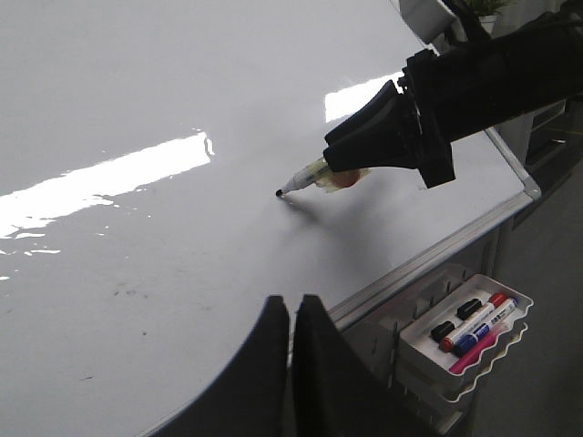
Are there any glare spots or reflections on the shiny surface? Yes, bright white reflections
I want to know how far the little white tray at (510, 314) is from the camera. approx. 61.3 cm
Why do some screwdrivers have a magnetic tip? The magnet holds steel screws on the tip so they don't fall off while being positioned.
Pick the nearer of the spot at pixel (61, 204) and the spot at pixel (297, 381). the spot at pixel (297, 381)
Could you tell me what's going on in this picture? A black robotic gripper is holding a marker against a whiteboard, with a small tray of more markers attached below the board.
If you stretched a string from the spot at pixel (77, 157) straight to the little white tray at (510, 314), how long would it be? approx. 56.4 cm
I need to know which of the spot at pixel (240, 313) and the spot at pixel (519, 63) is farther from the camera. the spot at pixel (240, 313)
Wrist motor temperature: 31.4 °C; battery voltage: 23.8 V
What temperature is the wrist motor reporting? 31.4 °C
